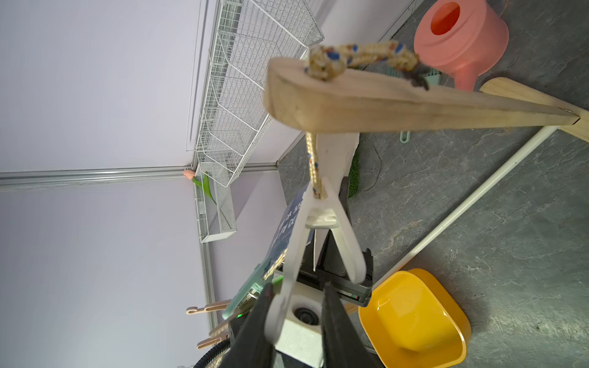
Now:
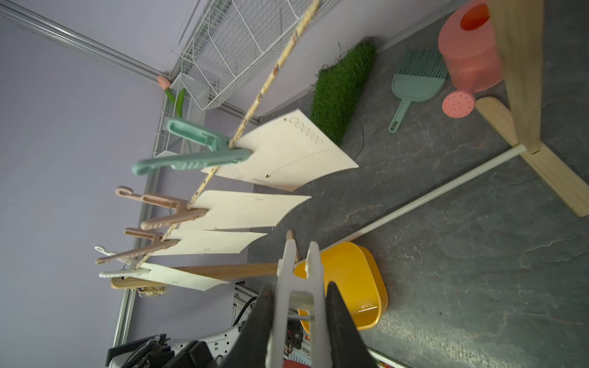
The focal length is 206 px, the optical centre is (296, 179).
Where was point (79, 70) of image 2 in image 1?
[125, 196]
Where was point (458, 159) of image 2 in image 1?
[487, 151]
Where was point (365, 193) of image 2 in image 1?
[401, 210]
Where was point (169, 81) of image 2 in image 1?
[193, 171]
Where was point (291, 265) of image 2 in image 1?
moved
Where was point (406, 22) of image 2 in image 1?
[378, 35]
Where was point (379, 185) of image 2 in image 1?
[412, 199]
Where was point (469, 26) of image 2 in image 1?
[442, 29]
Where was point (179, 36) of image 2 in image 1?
[188, 137]
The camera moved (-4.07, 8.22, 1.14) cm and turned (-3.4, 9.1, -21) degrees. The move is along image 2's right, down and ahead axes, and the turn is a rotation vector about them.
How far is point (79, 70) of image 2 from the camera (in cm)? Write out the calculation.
Same point in image 1: (125, 196)
Lens distortion: small, but non-square pixels can throw off triangulation
Estimated depth ≈ 64.4 cm
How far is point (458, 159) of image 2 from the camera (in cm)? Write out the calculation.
Same point in image 1: (487, 151)
Lens distortion: small
With the camera's turn undone = (487, 151) rotated by (3.4, -9.1, 21) degrees = (434, 200)
Shift in y = 200 − 159 = 41 px
Pixels from centre = 200 − 179 = 21 px
Depth = (focal length × move down − pixels from centre × move ahead) / shift = (206 × 8.22 − 21 × 1.14) / 41 = (1693.32 − 23.94) / 41 = 1669.38 / 41 = 40.7 cm
